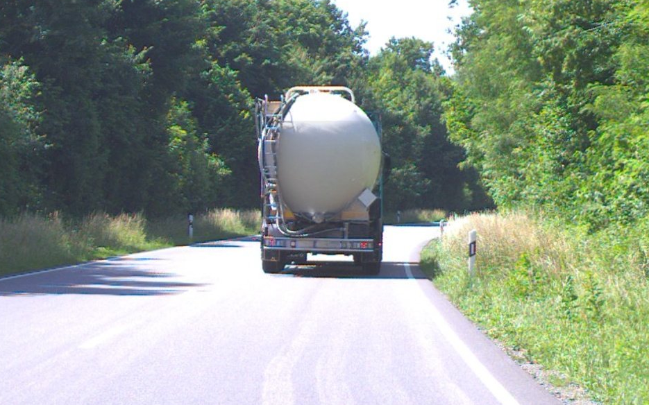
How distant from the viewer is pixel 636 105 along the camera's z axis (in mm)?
53963

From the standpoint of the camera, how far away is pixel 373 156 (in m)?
47.7

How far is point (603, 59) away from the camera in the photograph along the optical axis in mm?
52342

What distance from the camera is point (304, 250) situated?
165ft

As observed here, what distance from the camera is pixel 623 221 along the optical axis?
171ft

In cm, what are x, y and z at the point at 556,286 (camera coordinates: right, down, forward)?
(333, 121, 3411)

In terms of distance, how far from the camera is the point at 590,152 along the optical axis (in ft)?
209

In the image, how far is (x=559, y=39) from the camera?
202 feet

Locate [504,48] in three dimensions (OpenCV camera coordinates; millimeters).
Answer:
(5845, -4979, 77334)

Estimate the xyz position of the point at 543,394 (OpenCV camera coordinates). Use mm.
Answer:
(1737, 1512, 18802)

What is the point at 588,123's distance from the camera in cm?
6427

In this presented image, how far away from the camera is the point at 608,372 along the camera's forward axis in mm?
21002

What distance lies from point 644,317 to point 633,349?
293cm
